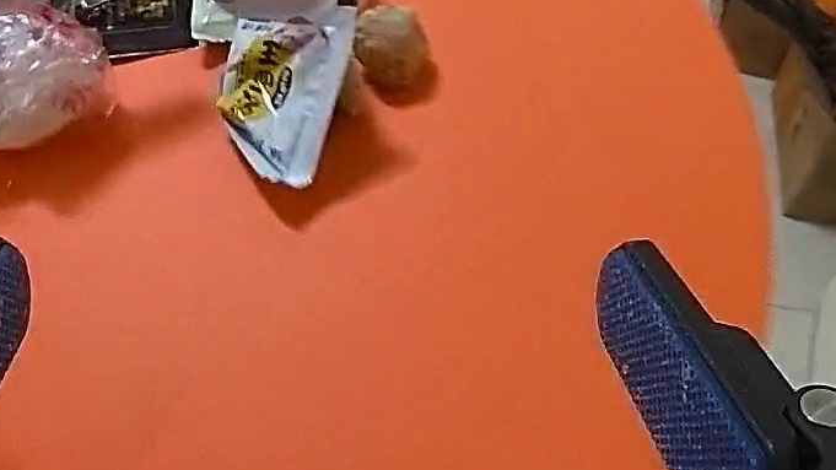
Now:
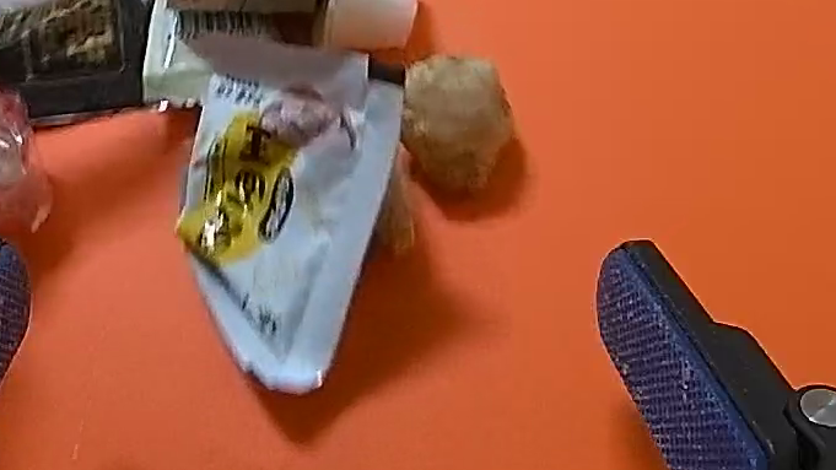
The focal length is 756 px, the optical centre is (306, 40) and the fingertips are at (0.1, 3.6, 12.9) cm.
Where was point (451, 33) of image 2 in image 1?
out of view
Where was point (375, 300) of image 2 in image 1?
[341, 146]
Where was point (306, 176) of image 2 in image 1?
[299, 66]
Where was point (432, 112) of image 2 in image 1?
[375, 34]
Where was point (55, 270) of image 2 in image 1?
[110, 172]
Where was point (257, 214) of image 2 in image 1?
[269, 94]
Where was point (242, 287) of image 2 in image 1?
[258, 136]
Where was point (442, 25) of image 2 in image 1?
out of view
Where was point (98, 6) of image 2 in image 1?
out of view
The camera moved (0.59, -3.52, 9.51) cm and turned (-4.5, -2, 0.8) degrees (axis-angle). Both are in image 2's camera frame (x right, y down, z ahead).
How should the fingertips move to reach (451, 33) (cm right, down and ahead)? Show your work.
Match in image 1: out of view, so can't triangulate
Depth ≈ 18.3 cm
Right of the camera = (x - centre x) × depth / focal length = (451 - 306) × 18.3 / 756 = 3.5 cm
Down from the camera = (y - centre y) × depth / focal length = (33 - 40) × 18.3 / 756 = -0.2 cm
From the fingertips = (right, down, depth) - fingertips = (3.5, -0.2, 18.3) - (0.1, 3.6, 12.9) = (3.4, -3.8, 5.4) cm
If I closed now, would that point be between the fingertips? no
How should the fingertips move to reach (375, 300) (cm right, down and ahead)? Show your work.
Match in image 1: (341, 146)
Lens distortion: small
With the camera's turn undone = (341, 146) rotated by (4.5, 2, -0.8) degrees = (368, 85)
Parallax in y = 85 - 300 = -215 px
Pixels from centre = 85 - 40 = 45 px
Depth = (focal length × move down - pixels from centre × move ahead) / parallax = (756 × (-3.52) - 45 × 9.51) / (-215) = (-2661.12 - 427.95) / (-215) = -3089.07 / (-215) = 14.4 cm
Right of the camera ≈ 1.4 cm
Down from the camera ≈ 5.2 cm
From the fingertips = (right, down, depth) - fingertips = (1.4, 5.2, 14.4) - (0.1, 3.6, 12.9) = (1.3, 1.6, 1.5) cm
If I closed now, would that point be between the fingertips? no
